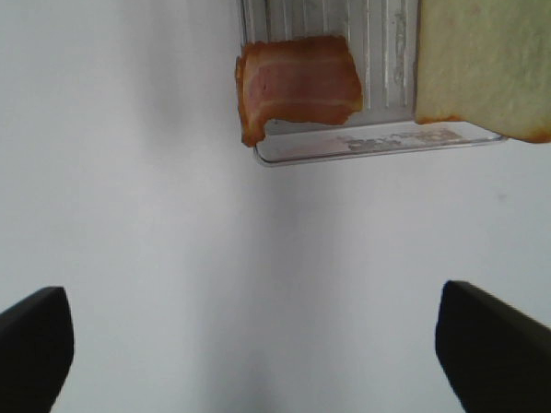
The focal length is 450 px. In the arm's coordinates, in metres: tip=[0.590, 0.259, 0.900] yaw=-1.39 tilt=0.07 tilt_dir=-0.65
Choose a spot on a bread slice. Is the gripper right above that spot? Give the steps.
Bread slice: at (484, 45)
Spot straight below the gripper: (236, 162)
Offset right in the image ~ 0.110 m
Offset up in the image ~ 0.070 m
Image right, in the arm's axes = (cos(yaw), sin(yaw)) = (cos(-1.39), sin(-1.39)) = (0.180, -0.984)
Image up, in the arm's axes = (-sin(yaw), cos(yaw)) = (0.984, 0.180)
Move = offset right * image right + offset up * image up = 0.110 * (0.180, -0.984) + 0.070 * (0.984, 0.180) = (0.089, -0.096) m
Target = tip + move = (0.590, 0.259) + (0.089, -0.096) = (0.679, 0.163) m
Distance to move = sqrt(0.089**2 + (-0.096)**2) = 0.131 m
Lined up (within 0.02 m)? 0.131 >= 0.02, so no
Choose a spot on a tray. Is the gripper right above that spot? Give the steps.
Tray: at (378, 25)
Spot straight below the gripper: (236, 162)
Offset right in the image ~ 0.080 m
Offset up in the image ~ 0.080 m
Image right, in the arm's axes = (cos(yaw), sin(yaw)) = (cos(-1.39), sin(-1.39)) = (0.180, -0.984)
Image up, in the arm's axes = (-sin(yaw), cos(yaw)) = (0.984, 0.180)
Move = offset right * image right + offset up * image up = 0.080 * (0.180, -0.984) + 0.080 * (0.984, 0.180) = (0.093, -0.064) m
Target = tip + move = (0.590, 0.259) + (0.093, -0.064) = (0.683, 0.195) m
Distance to move = sqrt(0.093**2 + (-0.064)**2) = 0.113 m
Lined up (within 0.02 m)? 0.113 >= 0.02, so no
